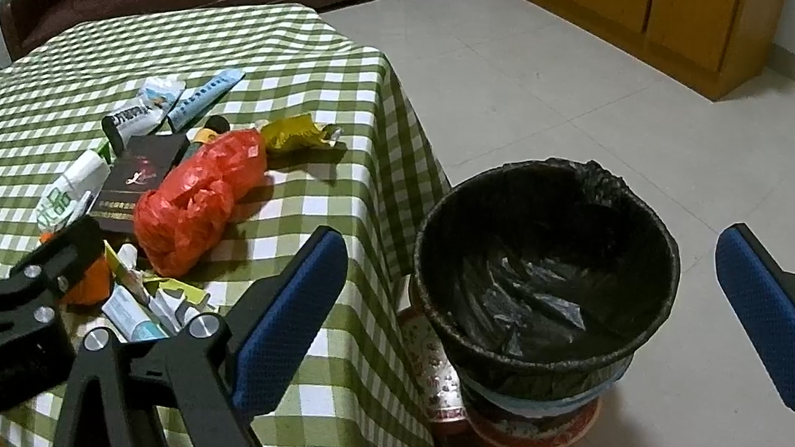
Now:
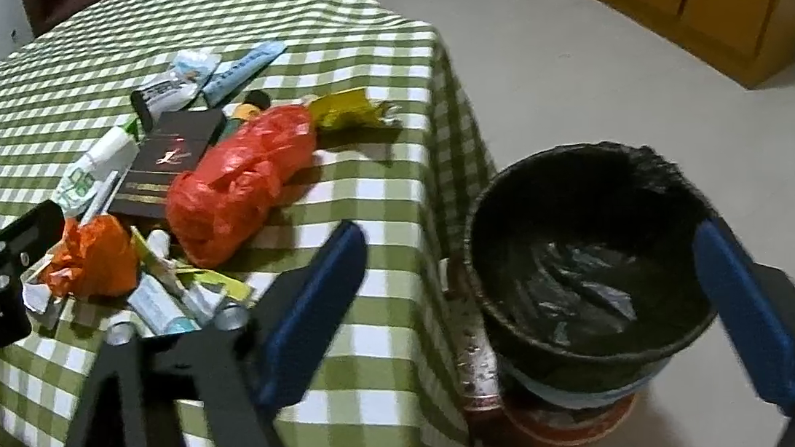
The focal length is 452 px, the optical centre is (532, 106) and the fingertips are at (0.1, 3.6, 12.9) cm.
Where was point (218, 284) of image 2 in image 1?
[177, 290]
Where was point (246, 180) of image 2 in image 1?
[202, 198]
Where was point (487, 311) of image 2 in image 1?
[436, 322]
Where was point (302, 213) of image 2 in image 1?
[254, 228]
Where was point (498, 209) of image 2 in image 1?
[448, 225]
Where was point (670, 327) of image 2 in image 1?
[616, 336]
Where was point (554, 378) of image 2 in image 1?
[507, 386]
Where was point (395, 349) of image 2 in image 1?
[332, 349]
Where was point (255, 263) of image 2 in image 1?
[213, 273]
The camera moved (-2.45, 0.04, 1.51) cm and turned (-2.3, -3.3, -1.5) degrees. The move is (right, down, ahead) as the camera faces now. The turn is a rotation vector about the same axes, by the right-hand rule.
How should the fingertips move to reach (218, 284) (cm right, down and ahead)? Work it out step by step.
Same point in image 1: (177, 290)
Lens distortion: too large to triangulate
Depth ≈ 13.9 cm
Right of the camera ≈ -12.8 cm
Down from the camera ≈ 7.2 cm
From the fingertips = (right, down, depth) − fingertips = (-12.8, 7.2, 13.9) − (0.1, 3.6, 12.9) = (-12.9, 3.6, 1.0) cm
Would the fingertips close on that exact spot? no
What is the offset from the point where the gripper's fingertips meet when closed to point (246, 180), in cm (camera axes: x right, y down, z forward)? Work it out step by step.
Same point in image 1: (202, 198)
Lens distortion: too large to triangulate
Depth ≈ 16.3 cm
Right of the camera ≈ -12.2 cm
Down from the camera ≈ 3.2 cm
From the fingertips = (right, down, depth) − fingertips = (-12.2, 3.2, 16.3) − (0.1, 3.6, 12.9) = (-12.3, -0.4, 3.4) cm
Would the fingertips close on that exact spot? no
